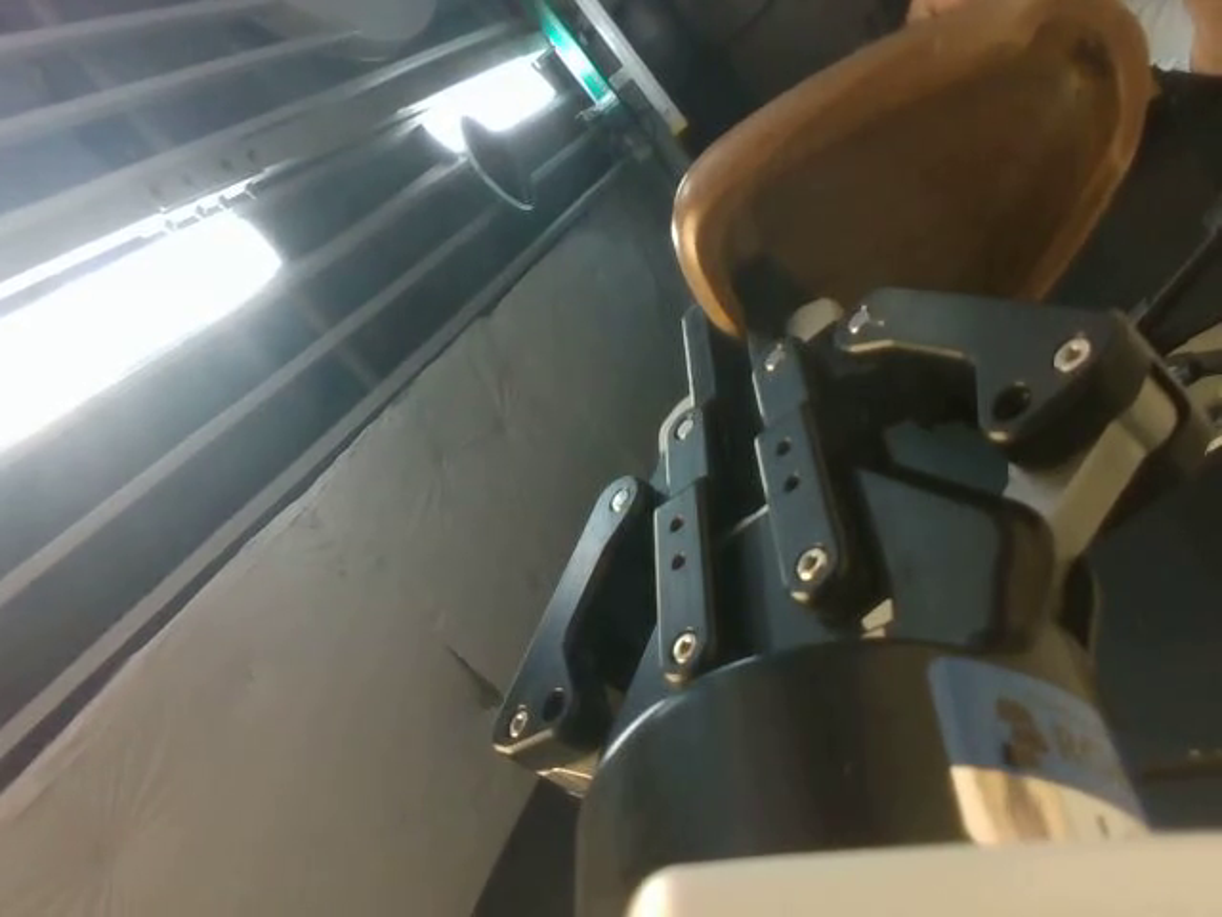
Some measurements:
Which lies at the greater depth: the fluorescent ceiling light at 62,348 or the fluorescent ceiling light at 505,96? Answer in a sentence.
Of the two, the fluorescent ceiling light at 62,348 and the fluorescent ceiling light at 505,96, the farther is the fluorescent ceiling light at 505,96.
